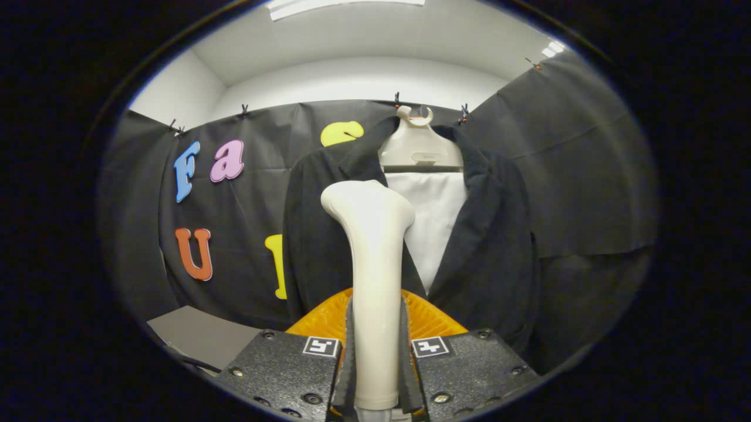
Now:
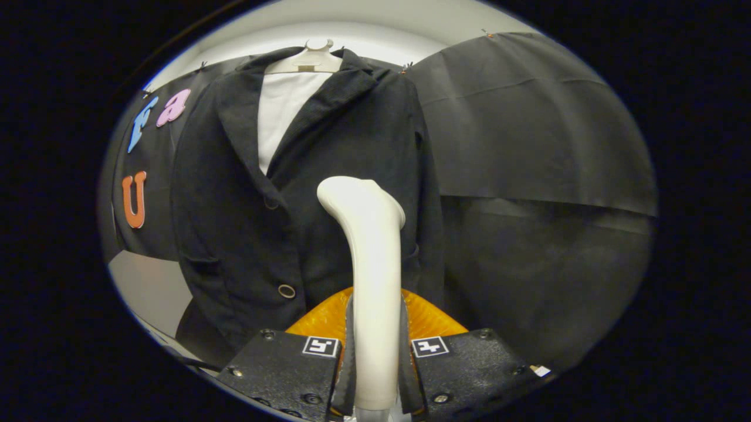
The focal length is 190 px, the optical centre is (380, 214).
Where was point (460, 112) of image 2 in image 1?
[537, 172]
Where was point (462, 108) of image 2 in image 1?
[538, 167]
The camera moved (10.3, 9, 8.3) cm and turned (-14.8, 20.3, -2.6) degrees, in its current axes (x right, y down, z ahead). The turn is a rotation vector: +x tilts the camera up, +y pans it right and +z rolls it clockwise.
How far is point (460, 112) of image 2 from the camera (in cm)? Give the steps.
In image 1: (537, 172)
Lens distortion: too large to triangulate
Depth by eye ≈ 44.8 cm
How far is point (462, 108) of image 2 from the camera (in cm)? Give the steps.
In image 1: (538, 167)
Lens distortion: too large to triangulate
Depth by eye ≈ 43.7 cm
